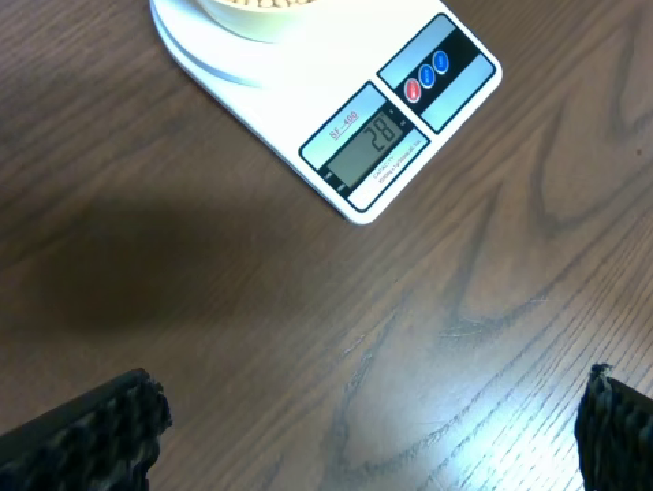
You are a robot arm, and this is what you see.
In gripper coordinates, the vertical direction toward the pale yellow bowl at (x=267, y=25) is up.
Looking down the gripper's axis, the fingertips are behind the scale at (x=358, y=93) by 8.7in.
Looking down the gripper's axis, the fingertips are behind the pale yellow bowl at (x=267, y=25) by 7.6in.
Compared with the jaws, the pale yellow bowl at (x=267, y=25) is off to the left.
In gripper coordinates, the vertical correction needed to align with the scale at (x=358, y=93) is 1.4in up.
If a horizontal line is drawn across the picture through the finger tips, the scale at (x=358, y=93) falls above it.
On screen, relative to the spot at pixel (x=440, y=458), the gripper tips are higher.
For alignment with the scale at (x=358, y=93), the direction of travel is left.
